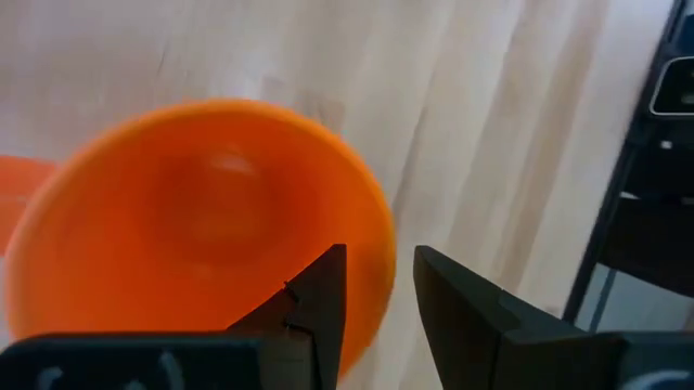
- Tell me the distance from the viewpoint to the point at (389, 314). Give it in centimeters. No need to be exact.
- Around 26 centimeters
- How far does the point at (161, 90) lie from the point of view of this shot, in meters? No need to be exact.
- Around 0.17 meters
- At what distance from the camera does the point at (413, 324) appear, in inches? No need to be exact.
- Around 11 inches
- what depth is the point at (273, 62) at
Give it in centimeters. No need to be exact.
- Around 20 centimeters
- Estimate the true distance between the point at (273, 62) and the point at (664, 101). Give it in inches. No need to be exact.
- Around 12 inches
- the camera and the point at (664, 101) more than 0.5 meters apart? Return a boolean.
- False
